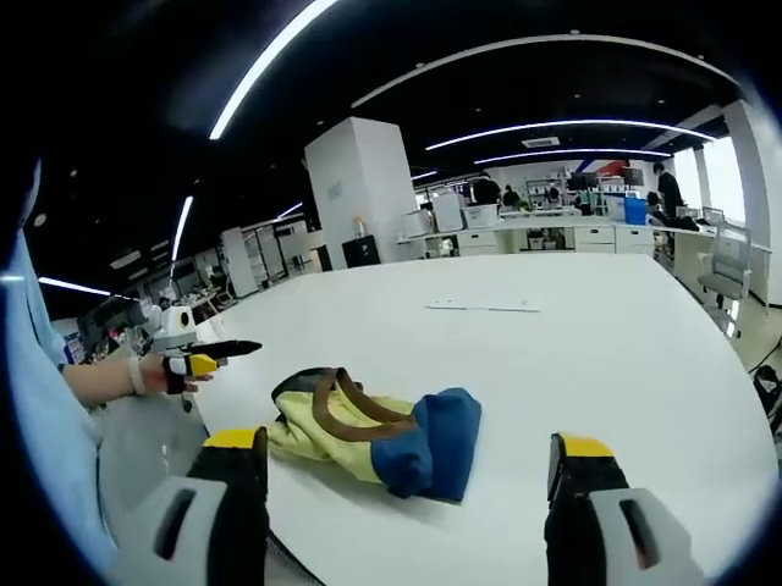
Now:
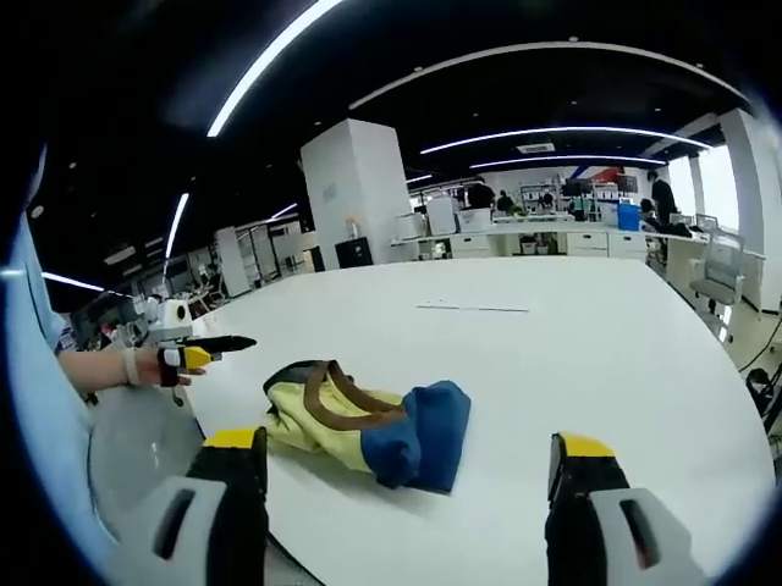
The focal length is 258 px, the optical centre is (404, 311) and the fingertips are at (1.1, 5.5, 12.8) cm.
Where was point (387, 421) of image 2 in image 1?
[398, 431]
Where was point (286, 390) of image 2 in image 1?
[294, 399]
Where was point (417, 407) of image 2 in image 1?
[428, 414]
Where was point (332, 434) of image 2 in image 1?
[342, 445]
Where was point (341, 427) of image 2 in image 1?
[351, 438]
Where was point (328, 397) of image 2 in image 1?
[337, 406]
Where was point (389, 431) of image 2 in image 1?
[399, 442]
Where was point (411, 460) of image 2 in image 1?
[422, 471]
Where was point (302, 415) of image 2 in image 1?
[311, 425]
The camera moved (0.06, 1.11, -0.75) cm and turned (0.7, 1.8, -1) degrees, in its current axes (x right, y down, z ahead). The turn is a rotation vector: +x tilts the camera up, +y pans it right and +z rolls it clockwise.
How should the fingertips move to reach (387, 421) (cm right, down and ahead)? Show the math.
In image 1: (398, 431)
Lens distortion: too large to triangulate
Depth ~ 23.6 cm
Right of the camera ~ -1.7 cm
Down from the camera ~ 10.8 cm
Offset = (right, down, depth) - fingertips = (-1.7, 10.8, 23.6) - (1.1, 5.5, 12.8) = (-2.8, 5.3, 10.8) cm
Is that point where the fingertips would close? no
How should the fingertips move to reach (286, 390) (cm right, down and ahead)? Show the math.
In image 1: (294, 399)
Lens distortion: too large to triangulate
Depth ~ 29.5 cm
Right of the camera ~ -15.2 cm
Down from the camera ~ 10.1 cm
Offset = (right, down, depth) - fingertips = (-15.2, 10.1, 29.5) - (1.1, 5.5, 12.8) = (-16.3, 4.6, 16.7) cm
Is that point where the fingertips would close? no
